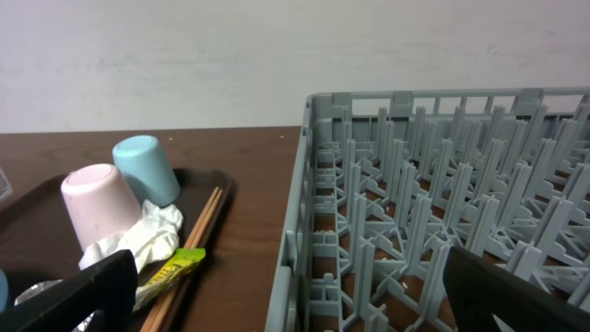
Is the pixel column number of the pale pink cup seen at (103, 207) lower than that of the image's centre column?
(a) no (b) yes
b

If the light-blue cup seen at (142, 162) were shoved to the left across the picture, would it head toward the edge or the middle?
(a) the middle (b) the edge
b

